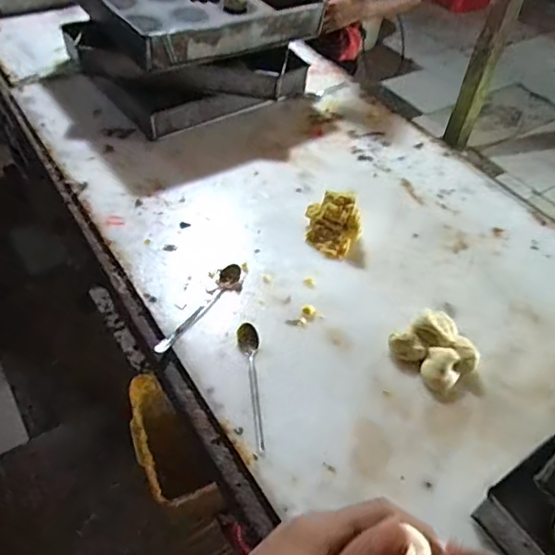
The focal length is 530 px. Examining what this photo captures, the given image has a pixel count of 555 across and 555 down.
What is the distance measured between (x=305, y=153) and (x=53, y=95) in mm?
544

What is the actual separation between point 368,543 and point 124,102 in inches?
38.48

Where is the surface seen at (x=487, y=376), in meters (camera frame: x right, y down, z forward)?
(0.289, 0.136, 0.728)

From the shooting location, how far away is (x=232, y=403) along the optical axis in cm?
67.9

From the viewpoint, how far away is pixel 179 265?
2.724 feet

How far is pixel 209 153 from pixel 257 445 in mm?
703

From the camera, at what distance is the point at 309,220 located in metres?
0.903

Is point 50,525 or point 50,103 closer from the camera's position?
point 50,103

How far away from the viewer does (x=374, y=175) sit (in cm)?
103.4

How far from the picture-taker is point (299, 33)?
3.559 feet

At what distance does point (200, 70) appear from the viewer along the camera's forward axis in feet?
3.316

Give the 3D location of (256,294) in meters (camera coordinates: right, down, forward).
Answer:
(-0.032, 0.026, 0.799)

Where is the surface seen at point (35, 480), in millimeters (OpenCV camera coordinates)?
(-693, 582, 1514)

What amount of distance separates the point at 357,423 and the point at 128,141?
699 millimetres

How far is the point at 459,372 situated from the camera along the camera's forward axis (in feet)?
2.341

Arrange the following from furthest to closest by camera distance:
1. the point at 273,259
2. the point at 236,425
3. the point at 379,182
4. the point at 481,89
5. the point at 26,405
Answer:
the point at 481,89
the point at 26,405
the point at 379,182
the point at 273,259
the point at 236,425

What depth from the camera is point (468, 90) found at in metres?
2.390

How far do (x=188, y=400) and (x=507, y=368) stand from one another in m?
0.445

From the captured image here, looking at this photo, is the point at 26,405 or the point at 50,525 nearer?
the point at 50,525

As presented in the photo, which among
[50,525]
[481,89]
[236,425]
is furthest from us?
[481,89]

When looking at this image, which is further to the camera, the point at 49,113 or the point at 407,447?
the point at 49,113

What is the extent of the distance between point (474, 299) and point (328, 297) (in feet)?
0.773

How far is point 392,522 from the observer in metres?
0.288
